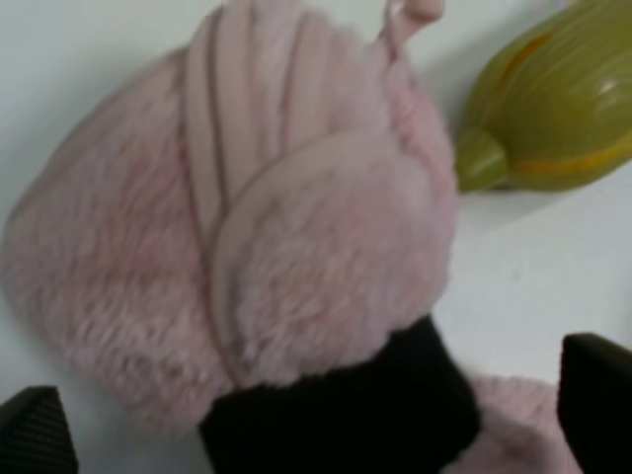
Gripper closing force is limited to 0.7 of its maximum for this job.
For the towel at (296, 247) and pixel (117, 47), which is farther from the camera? Pixel (117, 47).
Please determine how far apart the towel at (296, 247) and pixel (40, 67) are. 102 mm.
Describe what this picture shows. A bunched-up fluffy cloth lies on a pale surface next to a smooth, rounded green object, with black parts at the lower edges.
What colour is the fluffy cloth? Pink
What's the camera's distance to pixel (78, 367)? 117 mm.
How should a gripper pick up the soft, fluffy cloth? Pinch a raised fold gently
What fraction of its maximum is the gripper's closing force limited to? 0.7 of maximum
